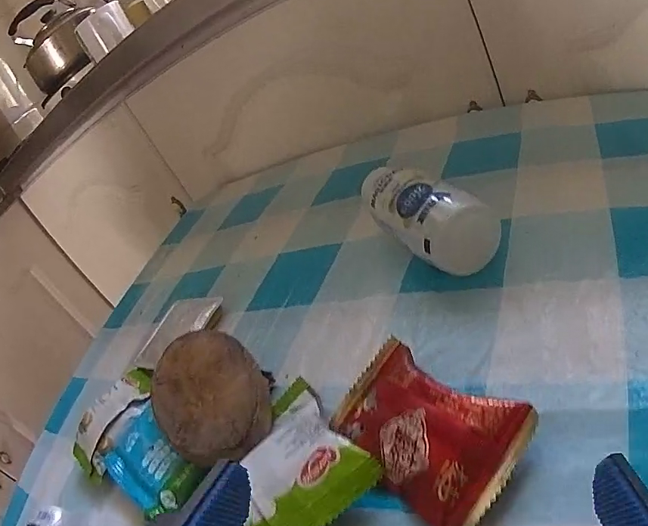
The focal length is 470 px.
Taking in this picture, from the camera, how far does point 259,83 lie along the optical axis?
1.469 feet

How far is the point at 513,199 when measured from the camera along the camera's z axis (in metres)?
0.260

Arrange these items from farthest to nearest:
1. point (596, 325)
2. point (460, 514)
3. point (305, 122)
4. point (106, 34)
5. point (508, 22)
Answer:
point (106, 34) → point (305, 122) → point (508, 22) → point (596, 325) → point (460, 514)

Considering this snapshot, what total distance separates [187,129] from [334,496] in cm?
47.2

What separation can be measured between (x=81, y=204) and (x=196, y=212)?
1.072ft

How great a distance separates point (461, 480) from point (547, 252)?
129 millimetres

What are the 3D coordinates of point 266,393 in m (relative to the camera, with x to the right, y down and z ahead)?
(-0.028, 0.060, 0.211)

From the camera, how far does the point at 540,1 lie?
29.7cm

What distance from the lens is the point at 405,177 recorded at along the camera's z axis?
0.810ft

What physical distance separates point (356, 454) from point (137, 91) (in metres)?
0.503

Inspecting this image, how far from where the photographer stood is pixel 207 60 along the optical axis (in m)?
0.446

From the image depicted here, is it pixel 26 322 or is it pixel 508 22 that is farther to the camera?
pixel 26 322

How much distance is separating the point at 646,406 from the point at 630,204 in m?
0.127

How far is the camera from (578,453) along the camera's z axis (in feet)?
0.430

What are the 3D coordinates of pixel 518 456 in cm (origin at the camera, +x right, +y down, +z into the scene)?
(6.3, 6.4, 13.4)

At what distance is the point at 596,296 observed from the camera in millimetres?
178

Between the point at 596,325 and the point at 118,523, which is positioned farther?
the point at 118,523

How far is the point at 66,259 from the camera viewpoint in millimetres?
845

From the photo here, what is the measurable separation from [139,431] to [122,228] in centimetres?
53.9

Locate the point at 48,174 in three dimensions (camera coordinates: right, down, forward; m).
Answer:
(-0.469, -0.163, 0.675)

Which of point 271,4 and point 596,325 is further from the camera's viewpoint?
point 271,4

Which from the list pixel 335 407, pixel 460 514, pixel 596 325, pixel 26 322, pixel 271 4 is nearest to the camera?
pixel 460 514

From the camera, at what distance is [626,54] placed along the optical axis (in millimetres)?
292
